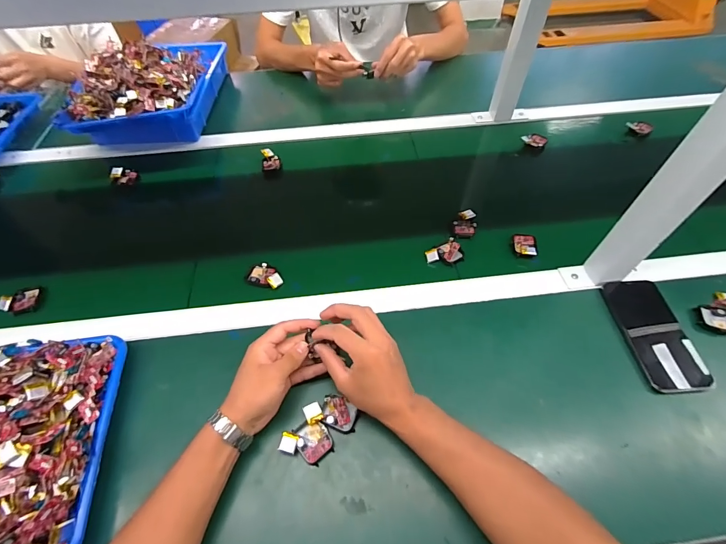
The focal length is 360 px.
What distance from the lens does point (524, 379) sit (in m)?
0.456

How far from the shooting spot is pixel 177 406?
470mm

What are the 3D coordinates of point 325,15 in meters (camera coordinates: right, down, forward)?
(-0.098, -0.669, 0.937)

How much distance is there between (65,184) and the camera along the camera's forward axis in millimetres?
1145

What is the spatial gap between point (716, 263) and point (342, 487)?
4.158 feet

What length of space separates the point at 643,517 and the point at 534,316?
23.6 centimetres

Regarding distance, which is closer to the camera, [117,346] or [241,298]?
[117,346]

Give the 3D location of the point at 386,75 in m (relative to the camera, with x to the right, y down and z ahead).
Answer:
(0.052, -0.429, 0.788)

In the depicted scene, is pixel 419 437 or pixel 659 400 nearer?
pixel 419 437

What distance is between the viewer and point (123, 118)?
0.642 meters

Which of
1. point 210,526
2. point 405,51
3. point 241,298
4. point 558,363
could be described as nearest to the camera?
point 210,526

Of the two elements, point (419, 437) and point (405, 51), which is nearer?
point (419, 437)

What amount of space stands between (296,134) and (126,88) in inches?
12.42

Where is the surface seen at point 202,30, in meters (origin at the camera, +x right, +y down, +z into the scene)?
(-0.903, -1.355, 2.007)

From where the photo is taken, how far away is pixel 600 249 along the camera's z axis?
515 millimetres

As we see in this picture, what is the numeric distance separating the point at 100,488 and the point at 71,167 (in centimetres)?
115.2

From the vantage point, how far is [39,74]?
0.825 meters

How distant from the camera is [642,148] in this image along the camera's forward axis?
0.759 meters

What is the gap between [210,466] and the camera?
359 mm

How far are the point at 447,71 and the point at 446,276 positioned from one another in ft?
2.258

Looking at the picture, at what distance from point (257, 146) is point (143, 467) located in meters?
0.598

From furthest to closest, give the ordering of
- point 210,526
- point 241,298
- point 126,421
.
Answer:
point 241,298
point 126,421
point 210,526

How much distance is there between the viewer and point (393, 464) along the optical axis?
16.00 inches
